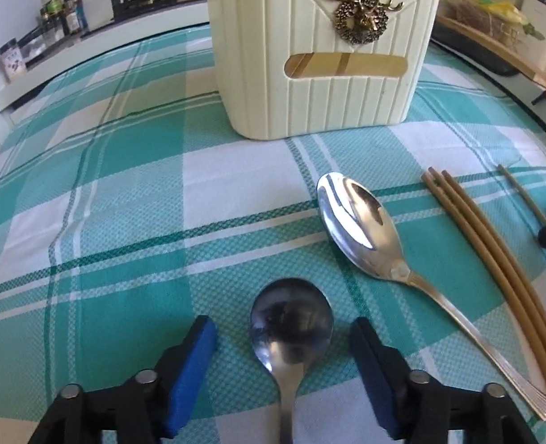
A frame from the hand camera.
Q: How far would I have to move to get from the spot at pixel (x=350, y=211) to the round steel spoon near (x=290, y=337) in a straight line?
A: Roughly 6.6 centimetres.
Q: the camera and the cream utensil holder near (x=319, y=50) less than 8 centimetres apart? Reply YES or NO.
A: NO.
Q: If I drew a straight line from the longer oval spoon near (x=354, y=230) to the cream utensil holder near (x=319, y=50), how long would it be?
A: Roughly 11.4 centimetres.
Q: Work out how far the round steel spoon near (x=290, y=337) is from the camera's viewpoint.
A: Roughly 9.9 centimetres.
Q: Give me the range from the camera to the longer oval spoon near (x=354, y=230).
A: Roughly 12.7 centimetres.
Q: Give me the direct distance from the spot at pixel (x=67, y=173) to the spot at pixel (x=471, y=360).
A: Roughly 31.8 centimetres.
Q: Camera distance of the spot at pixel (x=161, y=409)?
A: Roughly 6.0 centimetres.
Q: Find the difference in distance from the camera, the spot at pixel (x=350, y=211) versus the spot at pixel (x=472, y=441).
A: Roughly 8.7 centimetres.
